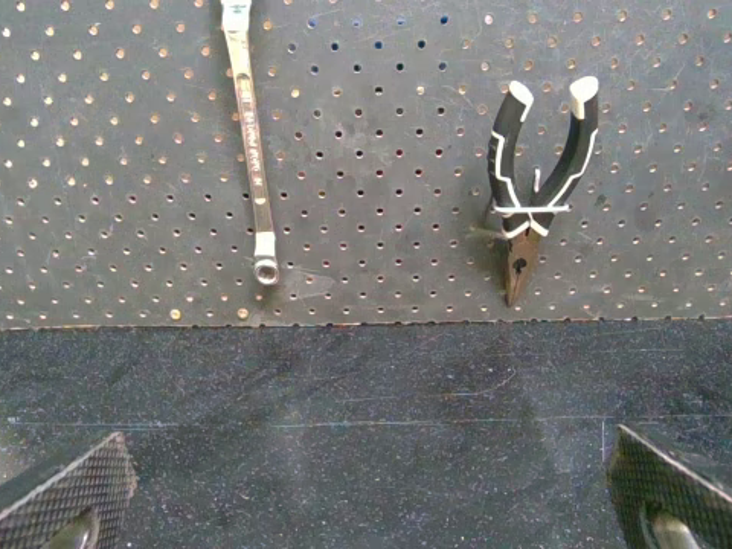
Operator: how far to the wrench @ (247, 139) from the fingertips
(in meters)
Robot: 0.247 meters.
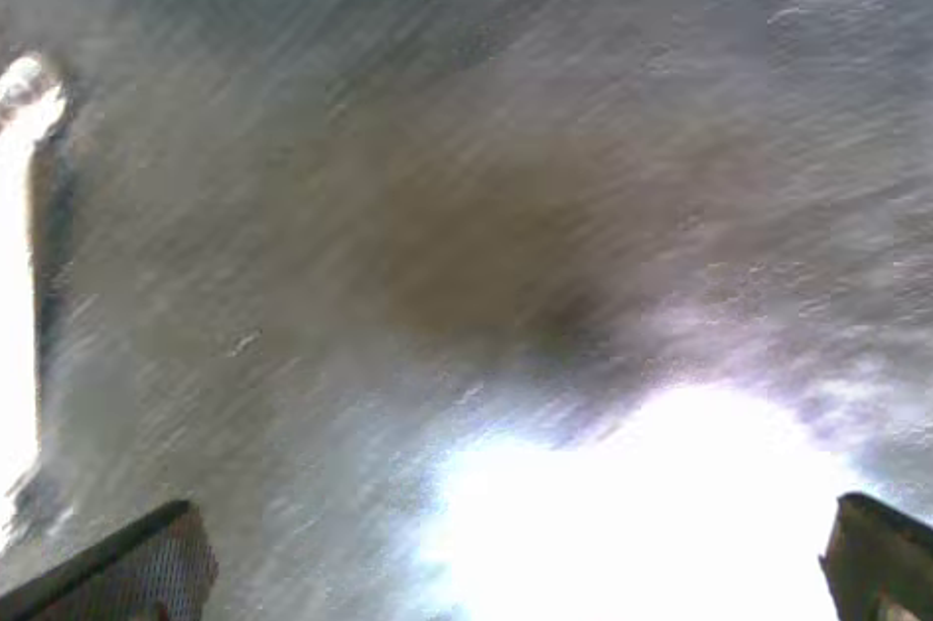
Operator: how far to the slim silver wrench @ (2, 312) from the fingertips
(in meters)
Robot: 0.262 meters.
